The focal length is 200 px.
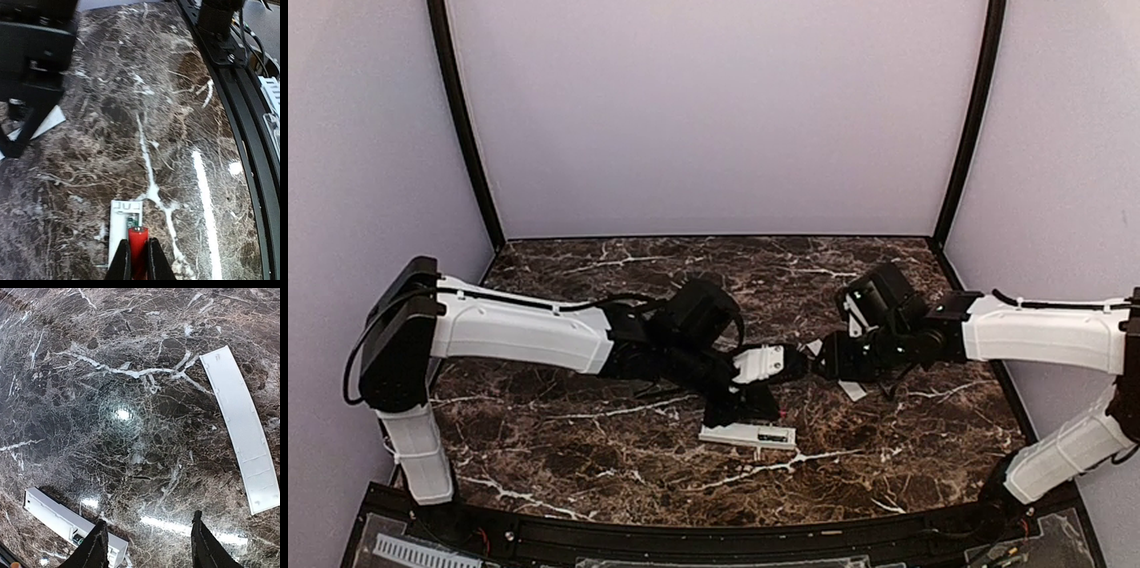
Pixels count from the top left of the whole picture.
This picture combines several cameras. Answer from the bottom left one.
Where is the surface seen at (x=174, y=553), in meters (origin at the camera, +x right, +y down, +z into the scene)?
(0.033, 0.124, 0.169)

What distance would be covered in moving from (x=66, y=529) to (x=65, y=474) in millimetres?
66

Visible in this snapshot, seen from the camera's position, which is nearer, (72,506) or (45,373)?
(72,506)

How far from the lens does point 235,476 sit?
0.15 metres

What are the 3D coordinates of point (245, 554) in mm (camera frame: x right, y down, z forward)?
(97, 118, 141)

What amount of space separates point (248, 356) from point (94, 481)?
19.9cm

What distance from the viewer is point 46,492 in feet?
0.79

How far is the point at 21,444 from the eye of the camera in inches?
10.60

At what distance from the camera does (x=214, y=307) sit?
168 mm

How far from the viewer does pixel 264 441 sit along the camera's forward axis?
0.14 meters

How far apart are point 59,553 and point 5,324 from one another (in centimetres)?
46.4

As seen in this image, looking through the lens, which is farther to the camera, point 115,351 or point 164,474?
point 115,351

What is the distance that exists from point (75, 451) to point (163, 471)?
10.6 centimetres

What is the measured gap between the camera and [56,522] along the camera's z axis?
0.20 m

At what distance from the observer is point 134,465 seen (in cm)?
19.2

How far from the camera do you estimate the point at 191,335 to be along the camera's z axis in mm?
177

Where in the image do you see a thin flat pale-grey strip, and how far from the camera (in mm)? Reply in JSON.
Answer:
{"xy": [241, 428], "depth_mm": 153}
